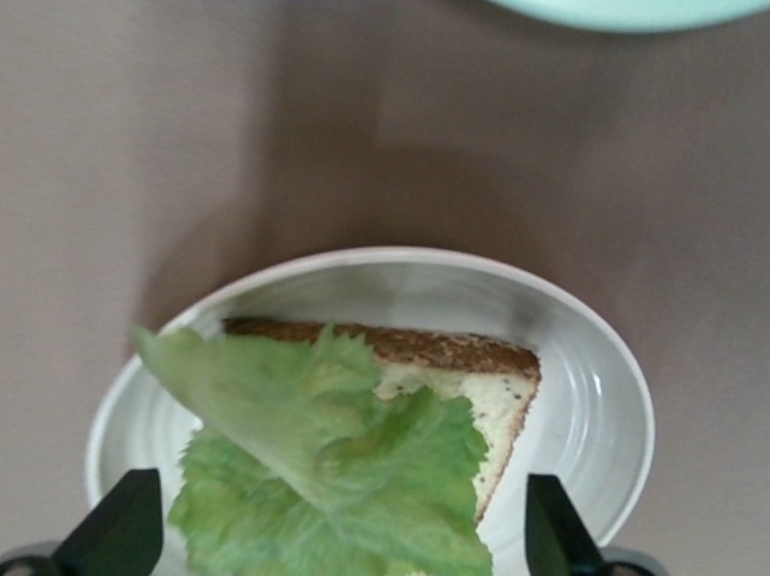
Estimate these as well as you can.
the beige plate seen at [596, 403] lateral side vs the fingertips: right
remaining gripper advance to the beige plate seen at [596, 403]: 0.064 m
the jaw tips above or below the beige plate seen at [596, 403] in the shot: below
